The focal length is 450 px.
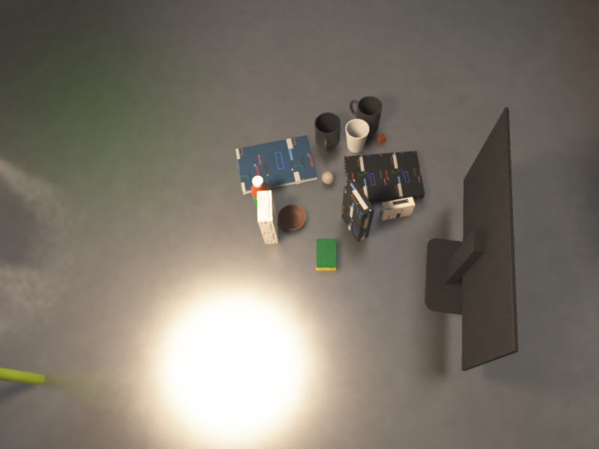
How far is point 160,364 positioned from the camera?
1247 millimetres

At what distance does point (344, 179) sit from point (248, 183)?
0.312 metres

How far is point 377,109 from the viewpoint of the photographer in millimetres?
1482

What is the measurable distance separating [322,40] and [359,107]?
40.3 centimetres

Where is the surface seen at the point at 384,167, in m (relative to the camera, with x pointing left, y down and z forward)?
(-0.271, -0.183, 1.432)

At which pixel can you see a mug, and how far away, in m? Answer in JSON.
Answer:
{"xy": [327, 126], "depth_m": 1.521}

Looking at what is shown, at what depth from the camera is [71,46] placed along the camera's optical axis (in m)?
1.752

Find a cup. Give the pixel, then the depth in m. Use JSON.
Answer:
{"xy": [356, 131], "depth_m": 1.472}

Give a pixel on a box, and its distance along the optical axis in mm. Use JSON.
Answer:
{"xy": [397, 208], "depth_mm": 1323}

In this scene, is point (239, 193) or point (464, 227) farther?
point (239, 193)

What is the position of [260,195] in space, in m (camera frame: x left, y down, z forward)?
(0.107, -0.080, 1.251)

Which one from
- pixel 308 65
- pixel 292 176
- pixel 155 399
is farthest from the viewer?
pixel 308 65

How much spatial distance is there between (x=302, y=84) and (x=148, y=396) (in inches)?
44.36

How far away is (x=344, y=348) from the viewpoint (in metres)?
1.239

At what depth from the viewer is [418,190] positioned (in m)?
1.393

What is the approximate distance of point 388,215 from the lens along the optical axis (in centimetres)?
135.7

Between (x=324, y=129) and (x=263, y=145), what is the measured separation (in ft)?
0.703

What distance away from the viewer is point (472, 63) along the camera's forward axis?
161.5 centimetres

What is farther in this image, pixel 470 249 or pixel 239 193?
pixel 239 193

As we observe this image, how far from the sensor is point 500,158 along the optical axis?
3.322 feet
